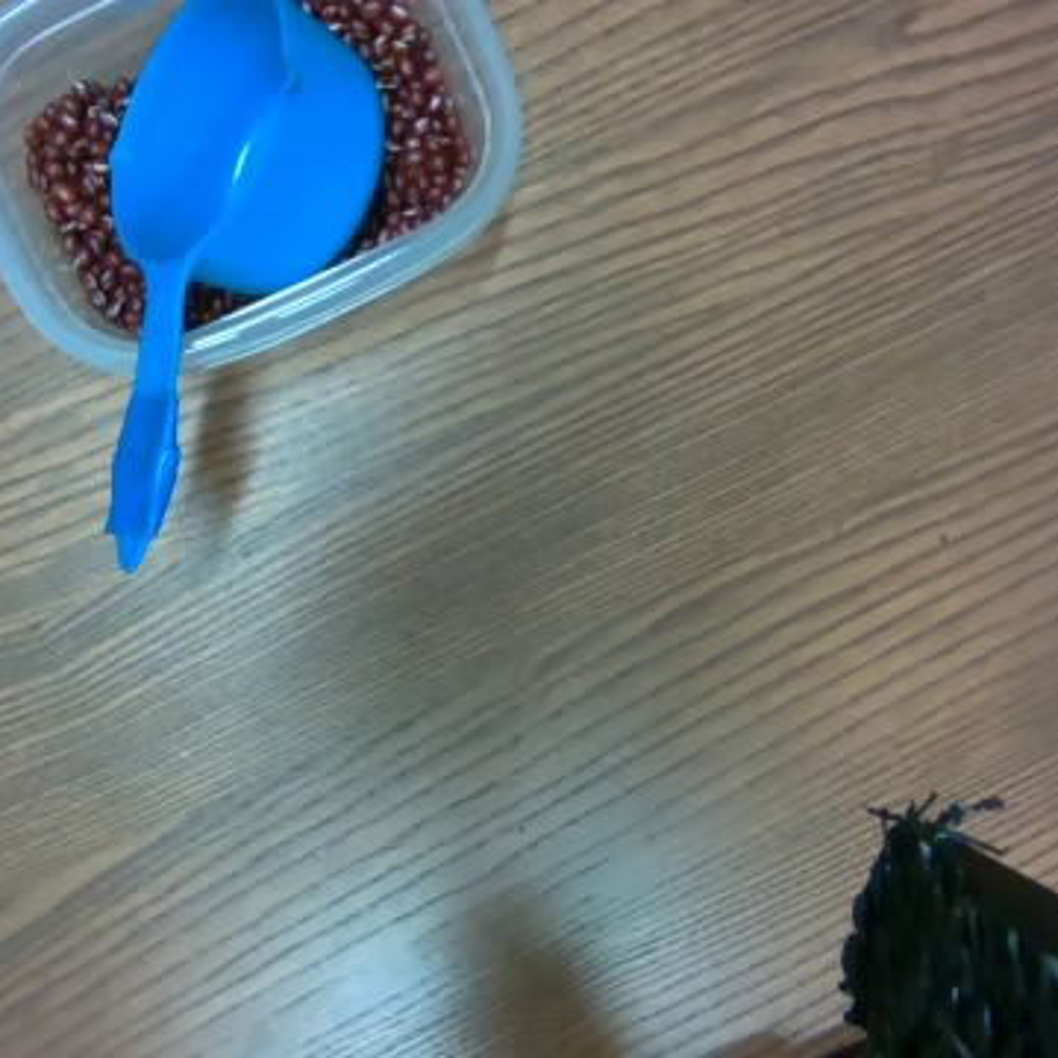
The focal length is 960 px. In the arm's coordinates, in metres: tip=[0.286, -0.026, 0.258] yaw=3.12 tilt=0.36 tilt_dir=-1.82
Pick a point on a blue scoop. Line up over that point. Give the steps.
Blue scoop: pixel (248, 148)
Going straight down, the gripper lands at: (356, 558)
Offset right in the picture ≈ -0.032 m
Offset up in the picture ≈ 0.121 m
Picture right, in the arm's axes = (cos(yaw), sin(yaw)) = (cos(3.12), sin(3.12)) = (-1.000, 0.022)
Picture up, in the arm's axes = (-sin(yaw), cos(yaw)) = (-0.022, -1.000)
Move = offset right · picture right + offset up · picture up = -0.032 · (-1.000, 0.022) + 0.121 · (-0.022, -1.000) = (0.029, -0.122) m
Target = tip + move = (0.286, -0.026) + (0.029, -0.122) = (0.315, -0.148) m
Length of the move = √(0.029² + (-0.122)²) = 0.125 m
Lined up before moving (within 0.02 m)? 0.125 ≥ 0.02, so no
